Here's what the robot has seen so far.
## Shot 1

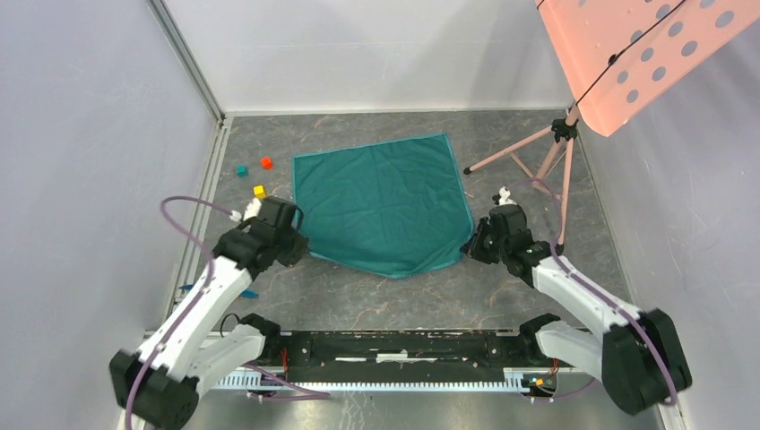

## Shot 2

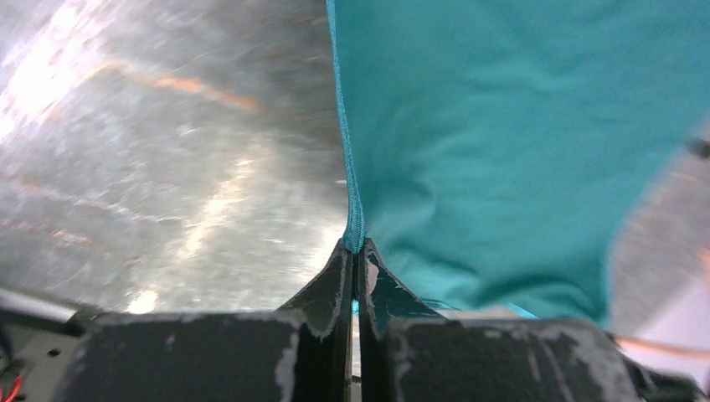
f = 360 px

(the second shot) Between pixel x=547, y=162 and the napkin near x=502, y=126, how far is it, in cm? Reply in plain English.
I get 7.6 cm.

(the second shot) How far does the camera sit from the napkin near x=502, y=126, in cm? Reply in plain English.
30.1 cm from the camera.

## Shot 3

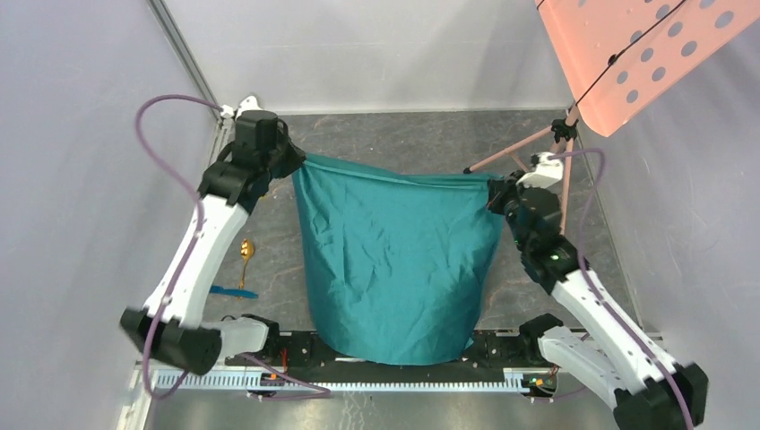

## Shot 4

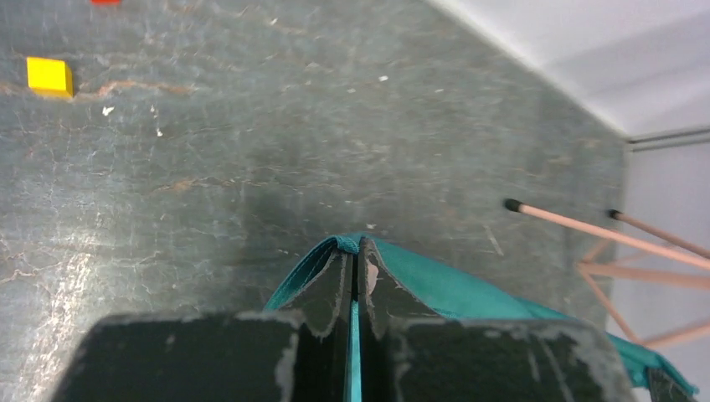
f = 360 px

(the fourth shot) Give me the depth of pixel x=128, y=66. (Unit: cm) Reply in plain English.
Estimated at 35.7 cm.

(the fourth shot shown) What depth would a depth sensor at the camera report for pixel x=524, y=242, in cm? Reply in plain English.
The depth is 62.7 cm.

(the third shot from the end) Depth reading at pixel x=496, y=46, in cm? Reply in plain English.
About 26.4 cm.

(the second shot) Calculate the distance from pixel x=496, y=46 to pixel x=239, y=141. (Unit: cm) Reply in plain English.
19.5 cm

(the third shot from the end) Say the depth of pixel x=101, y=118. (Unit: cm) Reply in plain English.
It's roughly 18.9 cm from the lens.

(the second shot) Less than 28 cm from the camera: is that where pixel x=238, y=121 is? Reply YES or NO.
YES

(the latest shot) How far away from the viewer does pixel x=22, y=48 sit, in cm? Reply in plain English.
Depth: 31.9 cm.

